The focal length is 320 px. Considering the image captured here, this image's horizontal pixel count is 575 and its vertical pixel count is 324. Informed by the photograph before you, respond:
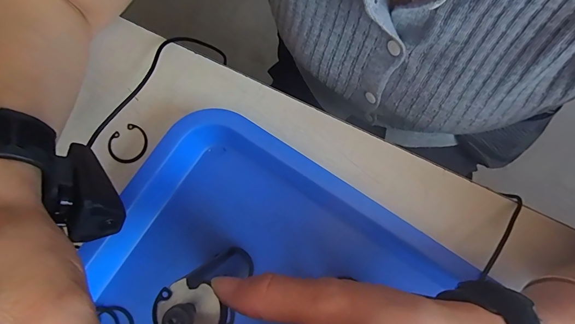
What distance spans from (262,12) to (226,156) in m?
1.05

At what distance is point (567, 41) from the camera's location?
0.545 feet

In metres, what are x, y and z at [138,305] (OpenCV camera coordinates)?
(-0.129, 0.124, 0.279)

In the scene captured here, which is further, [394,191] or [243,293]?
[394,191]

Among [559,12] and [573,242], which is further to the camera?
[573,242]

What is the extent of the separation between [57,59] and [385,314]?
0.26 metres

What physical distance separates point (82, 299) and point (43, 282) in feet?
0.05

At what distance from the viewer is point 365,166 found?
29.4 centimetres

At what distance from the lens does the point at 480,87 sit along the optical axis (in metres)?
0.22

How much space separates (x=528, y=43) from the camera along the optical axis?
7.06 inches

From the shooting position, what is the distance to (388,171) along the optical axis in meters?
0.29

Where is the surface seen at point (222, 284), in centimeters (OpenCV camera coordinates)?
(-3.1, 5.9, 15.5)

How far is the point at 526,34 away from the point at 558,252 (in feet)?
0.66

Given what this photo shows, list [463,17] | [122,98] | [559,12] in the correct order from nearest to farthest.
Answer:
[559,12], [463,17], [122,98]

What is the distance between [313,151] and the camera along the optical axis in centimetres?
29.7

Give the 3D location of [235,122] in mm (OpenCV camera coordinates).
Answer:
(-44, -33, 275)

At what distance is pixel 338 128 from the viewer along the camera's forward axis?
0.984 ft

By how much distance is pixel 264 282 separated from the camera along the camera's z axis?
0.478 feet

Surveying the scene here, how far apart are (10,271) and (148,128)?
7.65 inches

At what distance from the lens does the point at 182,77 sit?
12.13 inches

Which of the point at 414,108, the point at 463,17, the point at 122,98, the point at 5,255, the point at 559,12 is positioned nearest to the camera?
the point at 5,255

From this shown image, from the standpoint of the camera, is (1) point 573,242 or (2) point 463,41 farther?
(1) point 573,242

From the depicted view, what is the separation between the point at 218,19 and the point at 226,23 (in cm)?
3.3
